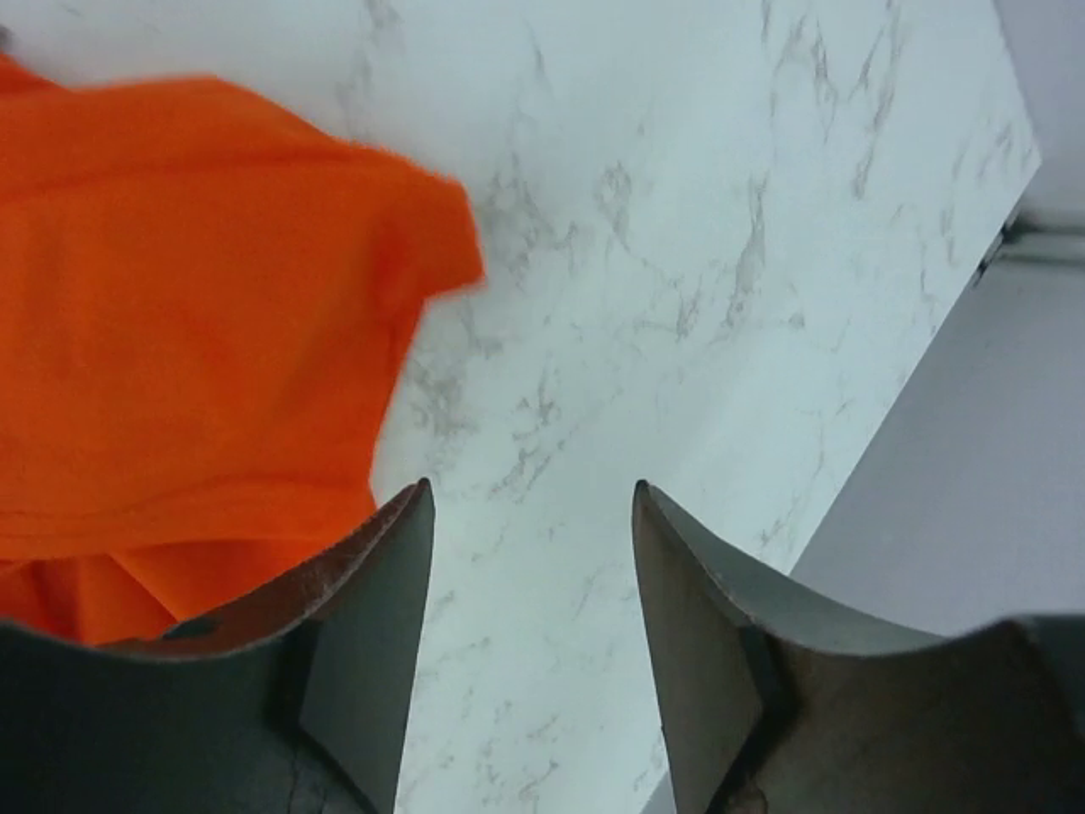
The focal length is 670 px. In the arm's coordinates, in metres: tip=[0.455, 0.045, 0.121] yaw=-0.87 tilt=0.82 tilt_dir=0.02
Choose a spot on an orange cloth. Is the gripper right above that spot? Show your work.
Orange cloth: pixel (221, 270)
Spot straight below the gripper: (387, 416)
Error right in the picture ~ -0.047 m
Error up in the picture ~ 0.049 m
Picture right, in the arm's axes = (cos(yaw), sin(yaw)) = (cos(-0.87), sin(-0.87)) = (0.645, -0.764)
Picture up, in the arm's axes = (-sin(yaw), cos(yaw)) = (0.764, 0.645)
Move = error right * picture right + error up * picture up = -0.047 * (0.645, -0.764) + 0.049 * (0.764, 0.645) = (0.007, 0.068) m
New position = tip + move = (0.455, 0.045) + (0.007, 0.068) = (0.462, 0.113) m
Length of the move = sqrt(0.007**2 + 0.068**2) = 0.068 m
Lined up (within 0.02 m)? 0.068 >= 0.02, so no
